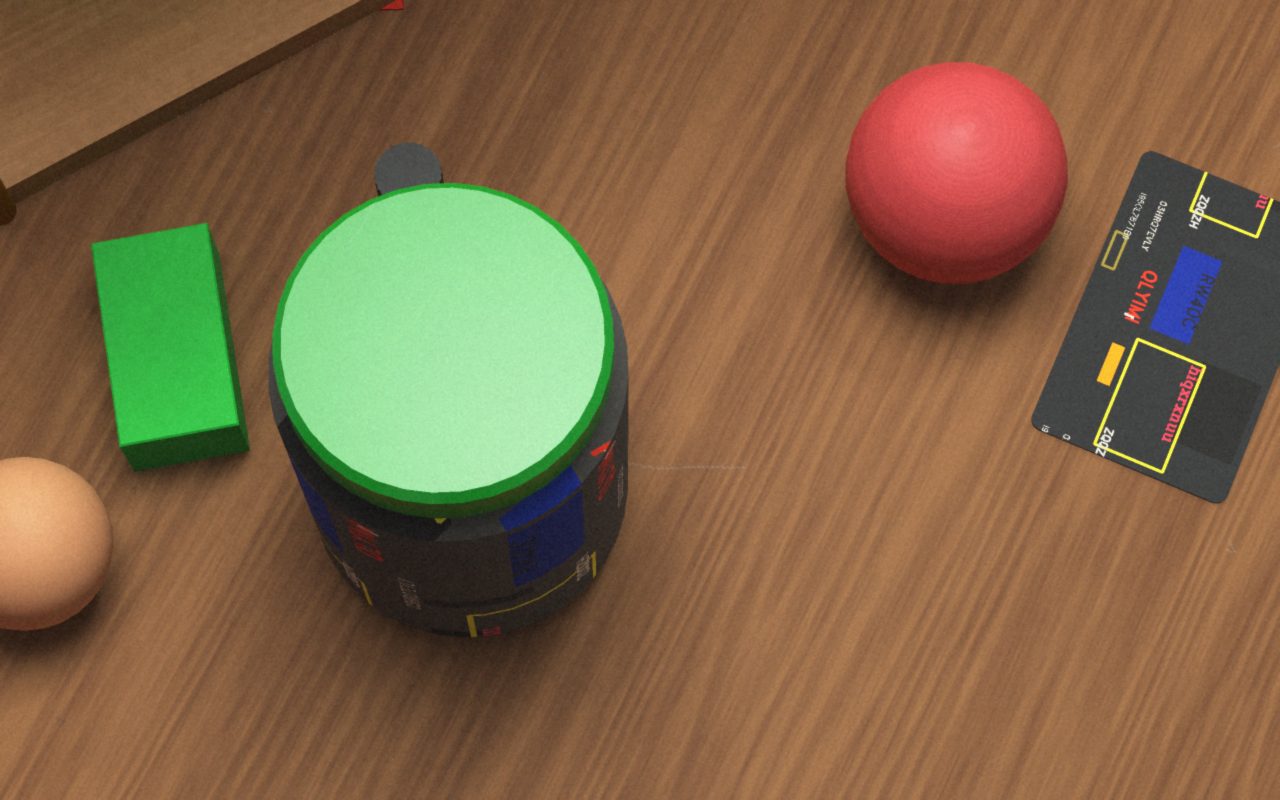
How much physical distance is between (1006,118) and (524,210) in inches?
5.54

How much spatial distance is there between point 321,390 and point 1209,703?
245 millimetres

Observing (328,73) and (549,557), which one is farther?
(328,73)

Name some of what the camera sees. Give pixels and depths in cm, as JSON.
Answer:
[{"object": "ball", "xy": [956, 172], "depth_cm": 65.6}, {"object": "jar", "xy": [455, 407], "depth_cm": 57.1}]

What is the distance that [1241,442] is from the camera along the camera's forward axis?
2.264 feet

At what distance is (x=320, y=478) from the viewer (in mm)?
584

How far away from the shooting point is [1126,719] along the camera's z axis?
66.8 centimetres

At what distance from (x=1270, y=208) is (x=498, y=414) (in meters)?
0.25

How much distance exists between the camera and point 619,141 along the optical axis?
2.352 feet

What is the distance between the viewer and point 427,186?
1.930 ft

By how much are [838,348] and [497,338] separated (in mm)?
148

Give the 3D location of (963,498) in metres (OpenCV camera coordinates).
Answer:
(0.083, 0.025, 0.686)

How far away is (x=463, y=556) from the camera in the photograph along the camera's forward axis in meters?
0.59

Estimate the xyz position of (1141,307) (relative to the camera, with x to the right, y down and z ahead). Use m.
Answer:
(0.132, -0.024, 0.702)

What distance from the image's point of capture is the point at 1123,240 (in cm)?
70.8

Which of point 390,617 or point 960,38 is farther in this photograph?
point 960,38

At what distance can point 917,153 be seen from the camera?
2.160ft

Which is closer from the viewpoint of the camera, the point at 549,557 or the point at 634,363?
the point at 549,557
